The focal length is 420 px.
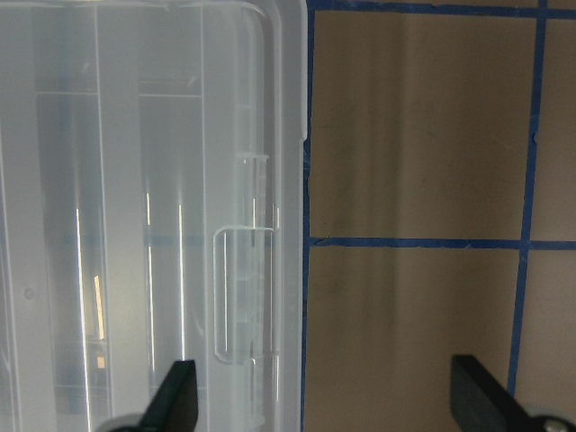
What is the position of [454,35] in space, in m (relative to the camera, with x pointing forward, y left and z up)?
(0.411, -0.162, 0.178)

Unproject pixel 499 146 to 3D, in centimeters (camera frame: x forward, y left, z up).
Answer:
(42.6, -21.4, 7.1)

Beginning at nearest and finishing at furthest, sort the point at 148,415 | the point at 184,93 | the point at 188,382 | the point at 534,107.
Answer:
the point at 148,415 → the point at 188,382 → the point at 184,93 → the point at 534,107

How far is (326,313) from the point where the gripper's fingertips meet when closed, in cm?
28.7

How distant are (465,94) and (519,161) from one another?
9.0cm

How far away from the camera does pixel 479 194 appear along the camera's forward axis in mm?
432

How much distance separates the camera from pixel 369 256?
17.18 inches

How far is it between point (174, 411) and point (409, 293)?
14.26 inches

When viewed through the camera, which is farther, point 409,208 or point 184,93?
point 409,208

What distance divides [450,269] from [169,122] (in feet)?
1.048

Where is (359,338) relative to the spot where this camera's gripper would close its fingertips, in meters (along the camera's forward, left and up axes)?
(0.287, -0.063, -0.074)

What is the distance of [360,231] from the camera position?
1.420 ft

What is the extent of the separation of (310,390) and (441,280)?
0.600 ft

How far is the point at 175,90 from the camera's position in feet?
1.253

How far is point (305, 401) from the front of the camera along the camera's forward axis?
0.455 metres

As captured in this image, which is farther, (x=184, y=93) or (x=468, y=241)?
(x=468, y=241)

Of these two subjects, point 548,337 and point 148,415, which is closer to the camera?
point 148,415

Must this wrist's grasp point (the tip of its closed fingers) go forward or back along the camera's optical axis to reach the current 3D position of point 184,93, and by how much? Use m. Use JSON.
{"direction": "forward", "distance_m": 0.220}

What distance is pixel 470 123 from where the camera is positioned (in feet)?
1.385

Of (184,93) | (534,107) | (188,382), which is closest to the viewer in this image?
(188,382)

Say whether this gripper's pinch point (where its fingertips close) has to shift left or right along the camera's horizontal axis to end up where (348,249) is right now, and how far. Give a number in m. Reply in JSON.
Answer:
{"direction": "right", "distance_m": 0.049}

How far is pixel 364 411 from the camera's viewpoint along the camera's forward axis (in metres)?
0.458

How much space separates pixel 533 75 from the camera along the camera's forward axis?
1.370 ft

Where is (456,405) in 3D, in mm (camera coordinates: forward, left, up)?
(141, -56, -64)

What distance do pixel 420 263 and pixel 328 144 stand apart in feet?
0.517

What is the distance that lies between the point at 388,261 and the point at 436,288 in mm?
60

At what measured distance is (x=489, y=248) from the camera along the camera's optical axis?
439 millimetres
